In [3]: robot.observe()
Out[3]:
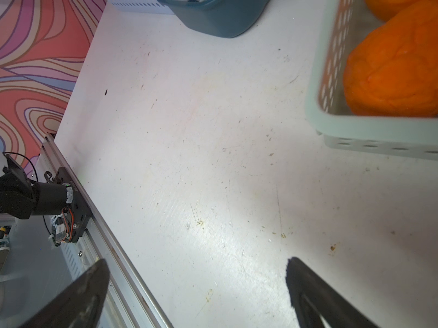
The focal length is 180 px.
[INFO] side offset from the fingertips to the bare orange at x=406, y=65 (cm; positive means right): +12
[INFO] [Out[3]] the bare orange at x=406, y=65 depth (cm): 10
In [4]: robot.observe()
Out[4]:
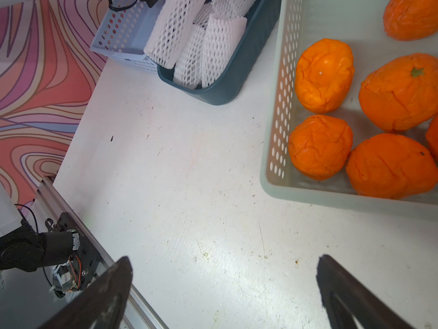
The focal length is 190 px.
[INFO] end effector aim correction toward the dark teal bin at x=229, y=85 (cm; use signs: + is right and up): +0, +5
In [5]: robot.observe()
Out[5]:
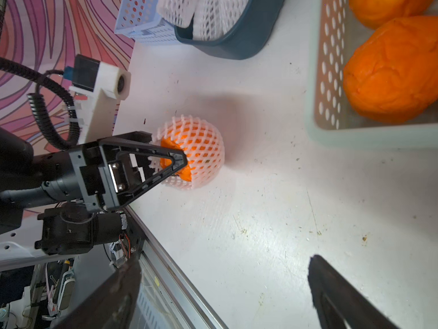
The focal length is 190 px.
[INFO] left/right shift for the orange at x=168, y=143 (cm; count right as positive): -6
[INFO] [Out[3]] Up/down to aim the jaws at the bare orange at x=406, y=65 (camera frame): up
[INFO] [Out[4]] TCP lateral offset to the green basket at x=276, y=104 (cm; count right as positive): +5
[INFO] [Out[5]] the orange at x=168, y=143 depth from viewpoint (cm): 21
